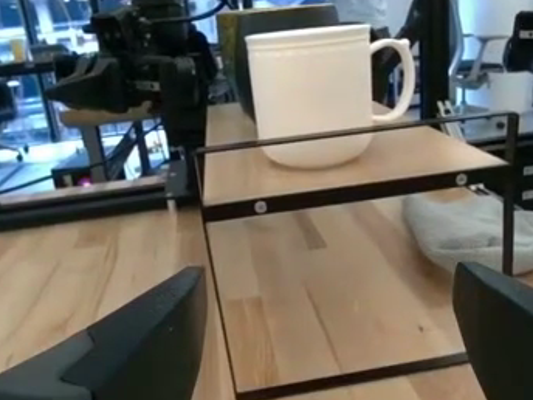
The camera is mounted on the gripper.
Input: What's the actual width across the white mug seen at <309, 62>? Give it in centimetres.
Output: 6.7
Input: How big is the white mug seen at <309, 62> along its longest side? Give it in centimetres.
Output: 12.3
